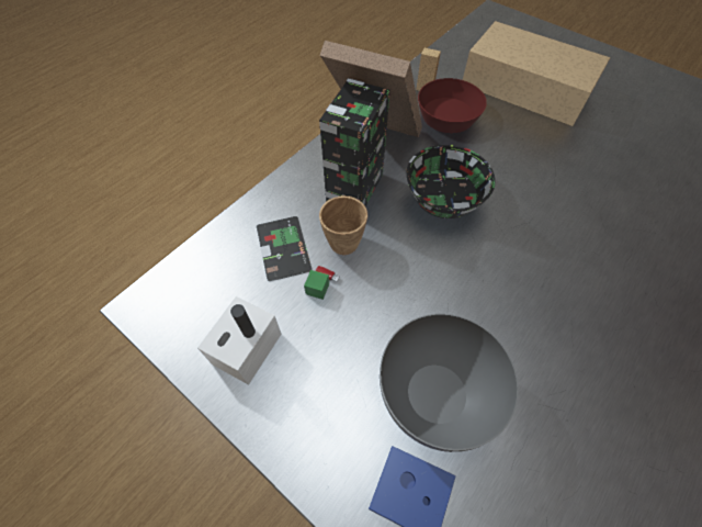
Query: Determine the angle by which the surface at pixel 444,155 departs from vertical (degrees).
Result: 22 degrees.
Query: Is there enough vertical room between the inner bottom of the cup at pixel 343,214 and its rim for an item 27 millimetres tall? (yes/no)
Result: Yes.
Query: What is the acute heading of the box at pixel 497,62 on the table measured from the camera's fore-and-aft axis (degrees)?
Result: 57 degrees.
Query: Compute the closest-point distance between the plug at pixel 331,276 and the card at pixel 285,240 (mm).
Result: 6 millimetres.
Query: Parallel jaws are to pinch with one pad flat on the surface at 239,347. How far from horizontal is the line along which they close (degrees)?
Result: 90 degrees.
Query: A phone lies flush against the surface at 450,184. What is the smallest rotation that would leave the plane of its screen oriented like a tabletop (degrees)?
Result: 0 degrees.
